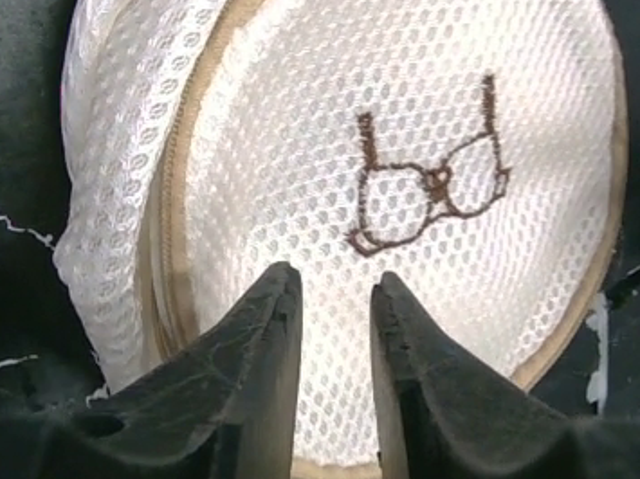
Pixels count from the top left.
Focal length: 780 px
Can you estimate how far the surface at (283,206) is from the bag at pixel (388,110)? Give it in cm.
Just about 3.6 cm.
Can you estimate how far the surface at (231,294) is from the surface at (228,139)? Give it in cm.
Just about 3.6 cm.
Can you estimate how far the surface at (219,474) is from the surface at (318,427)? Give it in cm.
Just about 12.4 cm.
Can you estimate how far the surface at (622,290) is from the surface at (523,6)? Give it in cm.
Just about 16.1 cm.
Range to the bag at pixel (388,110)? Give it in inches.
That's 7.5 in.
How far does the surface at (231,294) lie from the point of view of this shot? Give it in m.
0.176 m, roughly.
